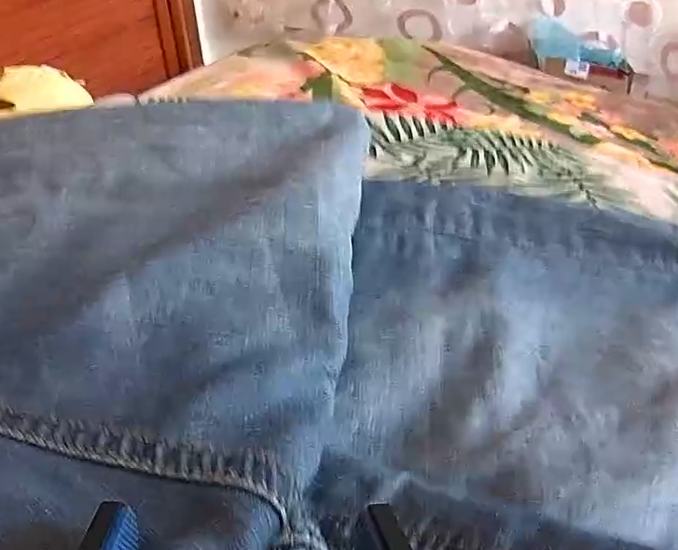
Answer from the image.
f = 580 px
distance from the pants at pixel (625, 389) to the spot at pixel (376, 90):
106.0 centimetres
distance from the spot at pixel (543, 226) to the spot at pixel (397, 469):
14.2 centimetres
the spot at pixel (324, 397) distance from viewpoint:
16.2 centimetres
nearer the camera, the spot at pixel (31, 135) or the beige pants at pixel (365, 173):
can't see any beige pants
